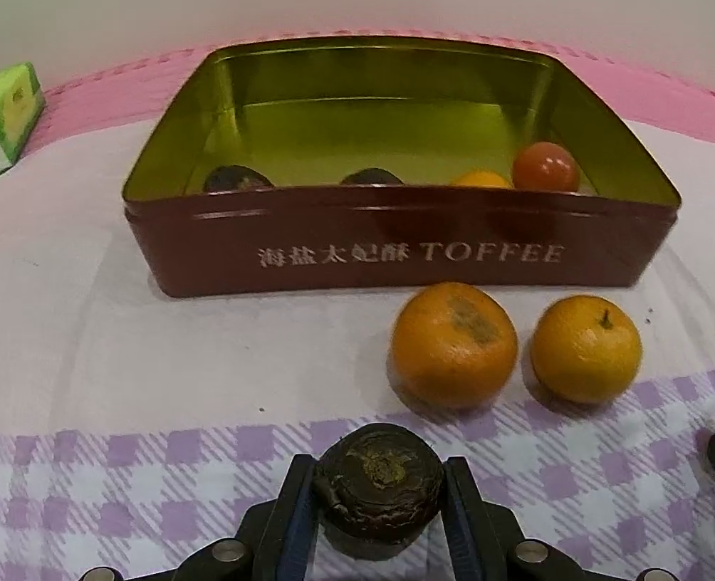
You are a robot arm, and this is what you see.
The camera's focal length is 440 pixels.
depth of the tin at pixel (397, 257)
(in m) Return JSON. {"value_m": 0.170}
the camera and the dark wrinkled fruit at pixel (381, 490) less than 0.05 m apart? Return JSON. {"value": false}
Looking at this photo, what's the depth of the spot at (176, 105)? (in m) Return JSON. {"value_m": 0.201}
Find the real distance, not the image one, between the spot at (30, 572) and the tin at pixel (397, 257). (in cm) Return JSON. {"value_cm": 18.9}
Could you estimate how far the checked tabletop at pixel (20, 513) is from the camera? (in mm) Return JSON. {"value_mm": 115}
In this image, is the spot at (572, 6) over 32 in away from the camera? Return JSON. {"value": false}
